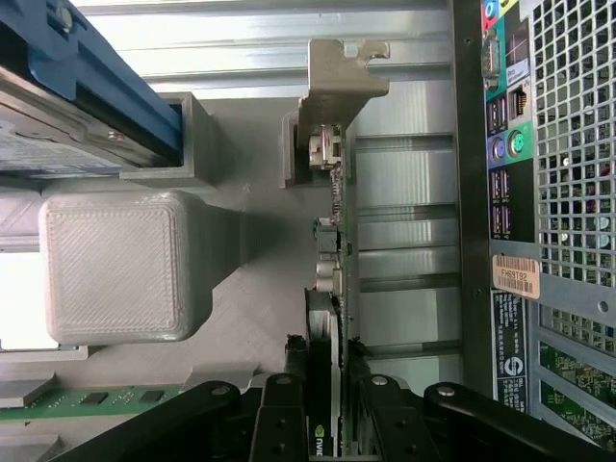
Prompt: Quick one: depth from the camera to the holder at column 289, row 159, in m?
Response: 0.197 m.

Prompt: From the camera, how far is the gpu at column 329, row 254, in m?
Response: 0.143 m.

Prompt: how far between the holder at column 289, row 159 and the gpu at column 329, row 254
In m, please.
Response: 0.074 m.

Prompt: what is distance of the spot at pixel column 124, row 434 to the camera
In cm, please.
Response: 8.0 cm.

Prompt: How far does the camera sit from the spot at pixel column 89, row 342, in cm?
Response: 6.8 cm.

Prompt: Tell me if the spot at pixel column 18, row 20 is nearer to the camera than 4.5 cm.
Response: No.

